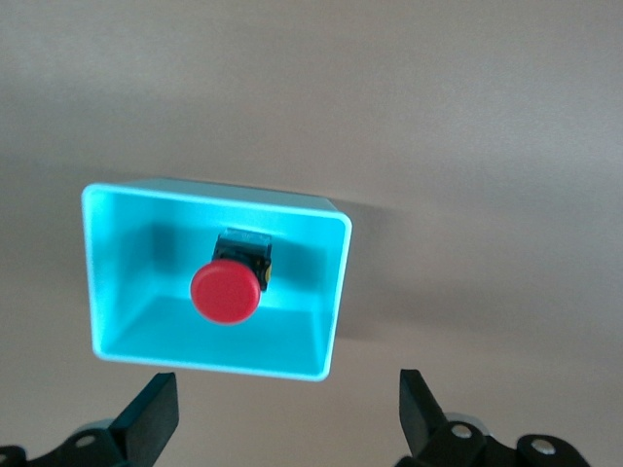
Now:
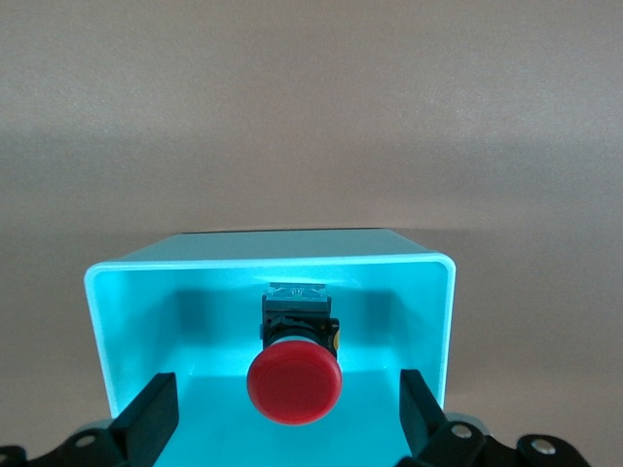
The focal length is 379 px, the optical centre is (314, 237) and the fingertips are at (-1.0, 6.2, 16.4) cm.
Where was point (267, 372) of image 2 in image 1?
[205, 281]
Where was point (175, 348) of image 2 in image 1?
[146, 268]
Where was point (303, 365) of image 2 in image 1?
[232, 280]
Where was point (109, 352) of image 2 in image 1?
[94, 253]
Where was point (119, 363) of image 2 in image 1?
[100, 263]
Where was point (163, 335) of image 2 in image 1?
[137, 253]
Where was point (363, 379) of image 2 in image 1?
[292, 317]
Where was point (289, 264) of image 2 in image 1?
[242, 206]
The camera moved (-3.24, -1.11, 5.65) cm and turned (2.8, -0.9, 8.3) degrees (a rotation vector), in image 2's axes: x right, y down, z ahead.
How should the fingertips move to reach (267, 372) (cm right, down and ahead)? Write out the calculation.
Match in image 1: (205, 281)
Lens distortion: small
With the camera's turn undone = (205, 281) rotated by (-2.8, 0.9, -8.3) degrees = (219, 315)
Shift in y = 315 - 372 = -57 px
Pixels from centre = 315 - 237 = 78 px
Depth = (focal length * move down - pixels from centre * move ahead) / shift = (379 * (-1.11) - 78 * 5.65) / (-57) = (-420.69 - 440.7) / (-57) = -861.39 / (-57) = 15.1 cm
Right of the camera = (x - centre x) * depth / focal length = (267 - 314) * 15.1 / 379 = -1.9 cm
Down from the camera = (y - centre y) * depth / focal length = (372 - 237) * 15.1 / 379 = 5.4 cm
From the fingertips = (right, down, depth) - fingertips = (-1.9, 5.4, 15.1) - (-1.0, 6.2, 16.4) = (-0.9, -0.8, -1.3) cm
Is that point where the fingertips would close? yes
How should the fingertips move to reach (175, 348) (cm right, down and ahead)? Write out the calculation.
Match in image 1: (146, 268)
Lens distortion: small
With the camera's turn undone = (146, 268) rotated by (-2.8, 0.9, -8.3) degrees = (160, 310)
Shift in y = 310 - 348 = -38 px
Pixels from centre = 310 - 237 = 73 px
Depth = (focal length * move down - pixels from centre * move ahead) / shift = (379 * (-1.11) - 73 * 5.65) / (-38) = (-420.69 - 412.45) / (-38) = -833.14 / (-38) = 21.9 cm
Right of the camera = (x - centre x) * depth / focal length = (175 - 314) * 21.9 / 379 = -8.0 cm
Down from the camera = (y - centre y) * depth / focal length = (348 - 237) * 21.9 / 379 = 6.4 cm
From the fingertips = (right, down, depth) - fingertips = (-8.0, 6.4, 21.9) - (-1.0, 6.2, 16.4) = (-7.0, 0.2, 5.5) cm
Is that point where the fingertips would close? no
